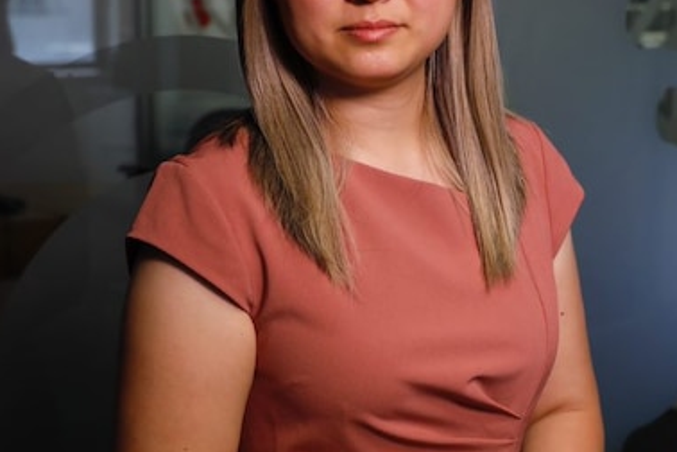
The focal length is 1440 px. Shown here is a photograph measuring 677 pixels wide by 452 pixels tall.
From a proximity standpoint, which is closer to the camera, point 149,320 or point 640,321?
point 149,320

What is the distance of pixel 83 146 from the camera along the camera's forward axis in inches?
74.8

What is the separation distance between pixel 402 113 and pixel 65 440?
2.51ft

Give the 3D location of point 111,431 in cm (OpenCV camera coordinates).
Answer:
(-31, 28, 200)

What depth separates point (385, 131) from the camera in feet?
4.87

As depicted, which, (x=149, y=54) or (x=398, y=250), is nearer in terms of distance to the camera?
(x=398, y=250)

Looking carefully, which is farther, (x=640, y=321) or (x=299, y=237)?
(x=640, y=321)

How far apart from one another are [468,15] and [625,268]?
120 centimetres

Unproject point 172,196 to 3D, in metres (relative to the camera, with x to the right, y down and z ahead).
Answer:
(-0.16, -0.03, 1.37)

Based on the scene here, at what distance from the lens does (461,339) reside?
142 centimetres

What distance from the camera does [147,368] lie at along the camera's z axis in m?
1.35

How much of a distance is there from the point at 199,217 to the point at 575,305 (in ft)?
1.62

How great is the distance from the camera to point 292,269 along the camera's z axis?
1372mm

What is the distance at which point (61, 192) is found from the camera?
6.21ft

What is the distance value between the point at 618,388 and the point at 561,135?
51 centimetres

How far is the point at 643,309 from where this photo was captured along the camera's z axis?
265cm

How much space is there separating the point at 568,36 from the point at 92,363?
1.00m

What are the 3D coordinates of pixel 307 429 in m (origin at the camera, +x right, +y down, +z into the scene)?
(-0.03, 0.20, 1.42)

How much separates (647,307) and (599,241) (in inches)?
7.7

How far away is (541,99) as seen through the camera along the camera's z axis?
94.7 inches

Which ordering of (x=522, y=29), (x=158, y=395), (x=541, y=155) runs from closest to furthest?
(x=158, y=395), (x=541, y=155), (x=522, y=29)

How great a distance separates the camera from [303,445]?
143 centimetres

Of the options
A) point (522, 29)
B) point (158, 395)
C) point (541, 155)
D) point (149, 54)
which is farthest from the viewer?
point (522, 29)
